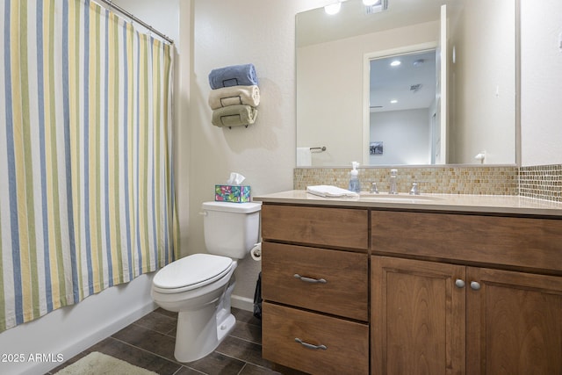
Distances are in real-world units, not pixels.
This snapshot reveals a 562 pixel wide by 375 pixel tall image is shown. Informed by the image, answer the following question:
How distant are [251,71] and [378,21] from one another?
80 centimetres

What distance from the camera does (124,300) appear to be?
1.58 meters

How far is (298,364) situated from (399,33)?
1.76m

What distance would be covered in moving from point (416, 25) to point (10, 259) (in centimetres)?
225

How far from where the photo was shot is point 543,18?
0.99 metres

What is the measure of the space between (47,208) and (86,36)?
0.93 metres

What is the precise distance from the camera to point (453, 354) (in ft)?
2.84

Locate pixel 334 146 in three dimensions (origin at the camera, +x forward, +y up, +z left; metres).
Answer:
(1.54, 0.26, -0.33)

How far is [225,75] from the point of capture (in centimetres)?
163

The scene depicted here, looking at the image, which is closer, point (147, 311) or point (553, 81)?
point (553, 81)

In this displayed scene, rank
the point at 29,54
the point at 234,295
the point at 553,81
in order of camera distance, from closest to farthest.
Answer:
1. the point at 553,81
2. the point at 29,54
3. the point at 234,295

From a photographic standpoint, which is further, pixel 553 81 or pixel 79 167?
pixel 79 167

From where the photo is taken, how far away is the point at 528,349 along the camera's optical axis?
0.79m

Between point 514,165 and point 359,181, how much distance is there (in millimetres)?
704

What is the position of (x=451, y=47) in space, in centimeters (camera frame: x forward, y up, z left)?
(128, 72, -88)

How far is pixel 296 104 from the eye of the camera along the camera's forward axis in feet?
5.25

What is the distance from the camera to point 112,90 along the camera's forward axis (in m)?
1.48

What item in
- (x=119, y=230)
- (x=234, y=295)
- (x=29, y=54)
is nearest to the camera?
(x=29, y=54)

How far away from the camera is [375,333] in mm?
967

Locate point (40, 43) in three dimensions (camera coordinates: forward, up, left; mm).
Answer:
(1164, 673, 1122)

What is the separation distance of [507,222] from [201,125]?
6.07 feet

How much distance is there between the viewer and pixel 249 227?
1539 millimetres

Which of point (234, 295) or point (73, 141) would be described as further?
point (234, 295)
